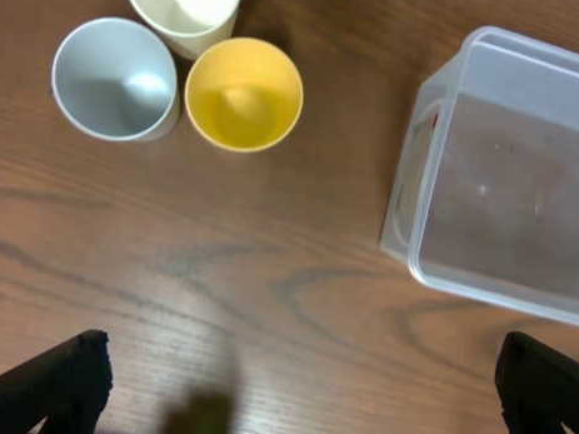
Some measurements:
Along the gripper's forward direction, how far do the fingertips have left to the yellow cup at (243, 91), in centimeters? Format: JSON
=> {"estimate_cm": 27.8}
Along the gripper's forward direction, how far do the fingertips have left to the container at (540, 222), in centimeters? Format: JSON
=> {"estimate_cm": 27.4}
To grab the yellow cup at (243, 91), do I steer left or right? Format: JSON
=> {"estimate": "left"}
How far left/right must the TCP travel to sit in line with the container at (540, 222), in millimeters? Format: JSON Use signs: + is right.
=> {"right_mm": 234}
